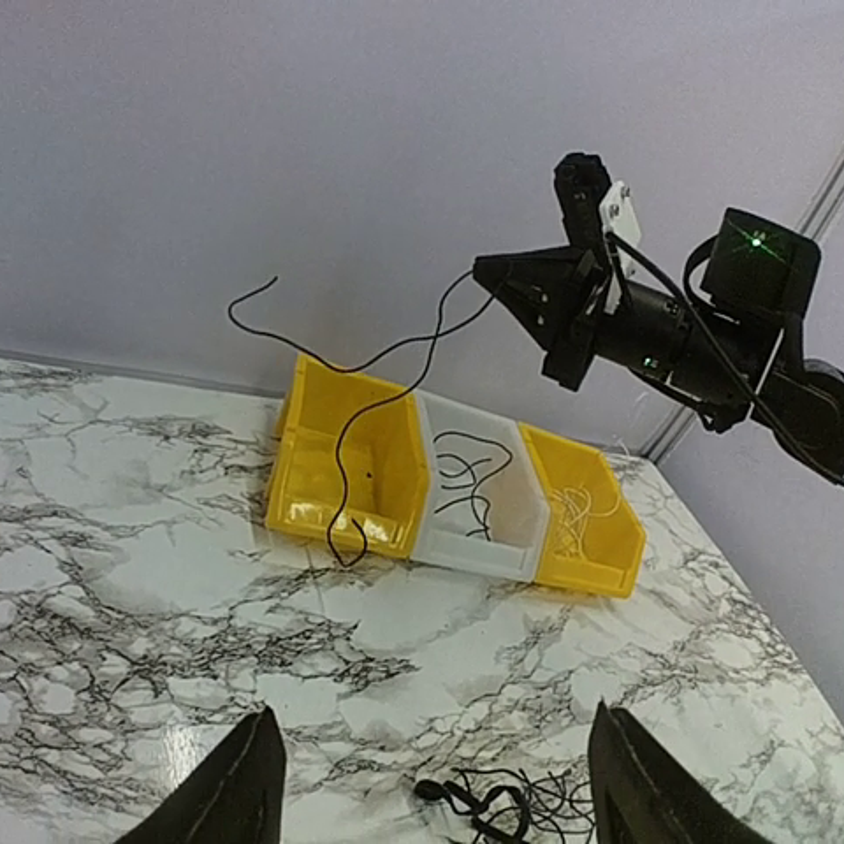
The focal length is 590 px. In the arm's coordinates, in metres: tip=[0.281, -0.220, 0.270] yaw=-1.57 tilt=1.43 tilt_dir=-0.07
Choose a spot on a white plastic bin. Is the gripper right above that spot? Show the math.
White plastic bin: pixel (452, 540)
Spot straight below the gripper: below the picture
Gap right in the picture ≈ 0.120 m
Gap up in the picture ≈ 0.312 m
Picture right, in the arm's axes = (cos(yaw), sin(yaw)) = (cos(-1.57), sin(-1.57)) = (0.001, -1.000)
Picture up, in the arm's axes = (-sin(yaw), cos(yaw)) = (1.000, 0.001)
Move = gap right × picture right + gap up × picture up = 0.120 × (0.001, -1.000) + 0.312 × (1.000, 0.001) = (0.312, -0.120) m
New position = tip + move = (0.281, -0.220) + (0.312, -0.120) = (0.593, -0.340) m
Length of the move = √(0.312² + (-0.120)²) = 0.334 m
Lined up (within 0.02 m)? 0.334 ≥ 0.02, so no
